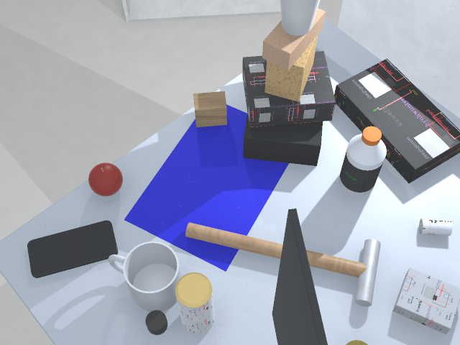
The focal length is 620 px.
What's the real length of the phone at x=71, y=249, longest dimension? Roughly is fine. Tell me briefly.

Around 146 millimeters, longest side.

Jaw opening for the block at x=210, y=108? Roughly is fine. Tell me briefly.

Something like 59 millimeters.

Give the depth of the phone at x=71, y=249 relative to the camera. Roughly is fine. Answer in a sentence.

It's roughly 1056 millimeters from the lens.

